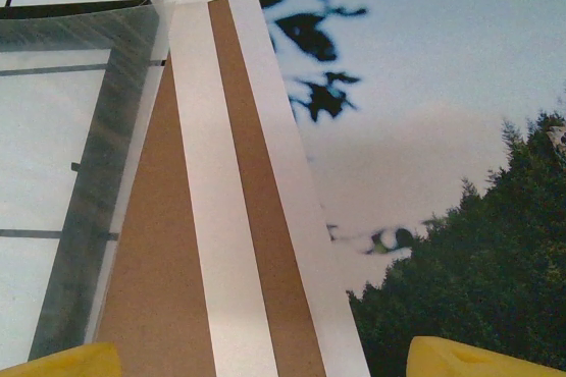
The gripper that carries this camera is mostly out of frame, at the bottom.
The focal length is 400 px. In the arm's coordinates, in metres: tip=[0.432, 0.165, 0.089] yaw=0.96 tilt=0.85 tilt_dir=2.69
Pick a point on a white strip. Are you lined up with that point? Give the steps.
White strip: at (347, 369)
Going straight down, the gripper lands at: (294, 365)
Gap right in the image ≈ 0.021 m
Gap up in the image ≈ -0.001 m
Image right, in the arm's axes = (cos(yaw), sin(yaw)) = (cos(0.96), sin(0.96)) = (0.574, 0.819)
Image up, in the arm's axes = (-sin(yaw), cos(yaw)) = (-0.819, 0.574)
Move = gap right × image right + gap up × image up = 0.021 × (0.574, 0.819) + (-0.001) × (-0.819, 0.574) = (0.013, 0.017) m
Target = tip + move = (0.432, 0.165) + (0.013, 0.017) = (0.445, 0.182) m
Length of the move = √(0.013² + 0.017²) = 0.021 m
Lined up (within 0.02 m)? 0.021 ≥ 0.02, so no
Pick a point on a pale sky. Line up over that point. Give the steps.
Pale sky: at (475, 53)
Going straight down, the gripper lands at: (294, 365)
Gap right in the image ≈ 0.092 m
Gap up in the image ≈ 0.135 m
Image right, in the arm's axes = (cos(yaw), sin(yaw)) = (cos(0.96), sin(0.96)) = (0.574, 0.819)
Image up, in the arm's axes = (-sin(yaw), cos(yaw)) = (-0.819, 0.574)
Move = gap right × image right + gap up × image up = 0.092 × (0.574, 0.819) + 0.135 × (-0.819, 0.574) = (-0.058, 0.153) m
Target = tip + move = (0.432, 0.165) + (-0.058, 0.153) = (0.374, 0.318) m
Length of the move = √((-0.058)² + 0.153²) = 0.164 m
Lined up before the move (within 0.02 m)? 0.164 ≥ 0.02, so no
